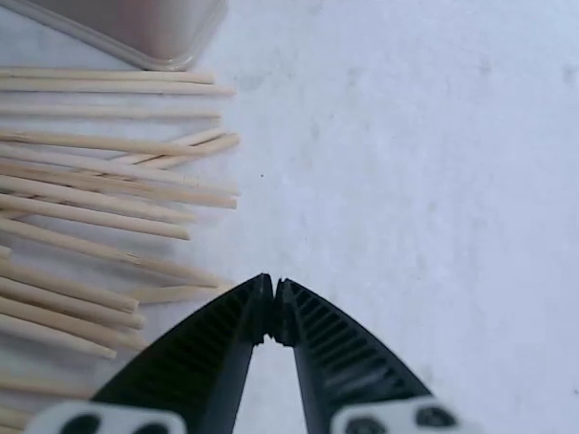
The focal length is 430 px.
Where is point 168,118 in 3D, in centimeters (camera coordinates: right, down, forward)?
(-5.8, -4.7, 20.7)

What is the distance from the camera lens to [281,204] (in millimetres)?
207

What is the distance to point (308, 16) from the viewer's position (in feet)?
0.841

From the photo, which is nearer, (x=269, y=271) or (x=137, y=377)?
(x=137, y=377)

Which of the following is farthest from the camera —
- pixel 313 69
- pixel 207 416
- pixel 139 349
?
pixel 313 69

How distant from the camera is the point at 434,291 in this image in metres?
0.210

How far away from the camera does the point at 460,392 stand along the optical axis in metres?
0.194

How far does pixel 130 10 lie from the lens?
0.605ft

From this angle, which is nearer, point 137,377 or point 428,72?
point 137,377

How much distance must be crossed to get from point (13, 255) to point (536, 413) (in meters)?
0.238

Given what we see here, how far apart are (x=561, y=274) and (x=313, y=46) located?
187 millimetres

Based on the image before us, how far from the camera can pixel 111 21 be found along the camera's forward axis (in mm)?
194

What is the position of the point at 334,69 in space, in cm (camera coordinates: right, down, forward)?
(2.6, -8.4, 24.6)

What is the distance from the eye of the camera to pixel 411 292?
207mm

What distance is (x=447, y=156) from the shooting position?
24.3cm

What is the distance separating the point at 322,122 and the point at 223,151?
0.188ft

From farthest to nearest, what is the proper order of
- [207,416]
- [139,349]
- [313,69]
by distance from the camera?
[313,69], [139,349], [207,416]

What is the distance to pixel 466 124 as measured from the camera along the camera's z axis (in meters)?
0.255

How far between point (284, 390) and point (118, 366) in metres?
0.065

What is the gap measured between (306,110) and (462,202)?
0.098m

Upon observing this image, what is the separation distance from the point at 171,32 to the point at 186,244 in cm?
9.4

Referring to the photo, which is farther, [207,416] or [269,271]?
[269,271]

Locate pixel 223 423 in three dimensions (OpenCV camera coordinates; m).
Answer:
(-0.014, 0.043, 0.091)
